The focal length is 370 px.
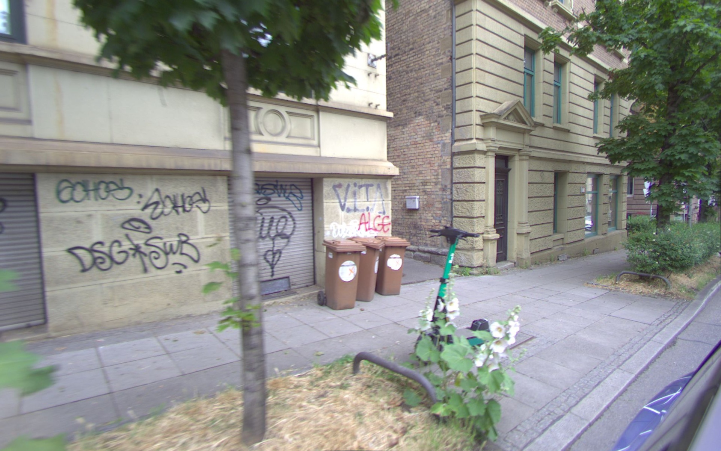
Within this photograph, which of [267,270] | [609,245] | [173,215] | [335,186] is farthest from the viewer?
[609,245]

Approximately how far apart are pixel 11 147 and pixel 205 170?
5.71 feet

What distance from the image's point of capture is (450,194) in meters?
9.10

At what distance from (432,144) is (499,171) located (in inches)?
73.9

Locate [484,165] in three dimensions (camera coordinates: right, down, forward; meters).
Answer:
(2.97, -1.24, 8.61)

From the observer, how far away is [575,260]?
11.1 metres

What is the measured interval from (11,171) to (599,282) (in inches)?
370

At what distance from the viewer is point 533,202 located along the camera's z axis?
1034cm

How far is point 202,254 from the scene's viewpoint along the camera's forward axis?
182 inches

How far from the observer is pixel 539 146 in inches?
414

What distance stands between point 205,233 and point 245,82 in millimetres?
3204

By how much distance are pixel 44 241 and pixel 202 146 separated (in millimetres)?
1836

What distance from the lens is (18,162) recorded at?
11.3 ft

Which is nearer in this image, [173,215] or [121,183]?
[121,183]

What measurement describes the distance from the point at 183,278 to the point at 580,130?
42.3ft

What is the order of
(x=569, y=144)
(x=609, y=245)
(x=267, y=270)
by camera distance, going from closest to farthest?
1. (x=267, y=270)
2. (x=569, y=144)
3. (x=609, y=245)

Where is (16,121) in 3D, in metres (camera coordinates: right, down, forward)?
(-3.17, -0.90, 3.49)

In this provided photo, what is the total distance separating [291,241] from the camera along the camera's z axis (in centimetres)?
579

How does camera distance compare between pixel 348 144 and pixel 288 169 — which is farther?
pixel 348 144

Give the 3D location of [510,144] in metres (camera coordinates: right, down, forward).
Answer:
(3.86, -1.85, 9.32)

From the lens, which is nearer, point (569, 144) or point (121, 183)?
point (121, 183)

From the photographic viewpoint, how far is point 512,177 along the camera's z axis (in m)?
9.91

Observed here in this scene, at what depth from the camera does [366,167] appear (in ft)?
20.3
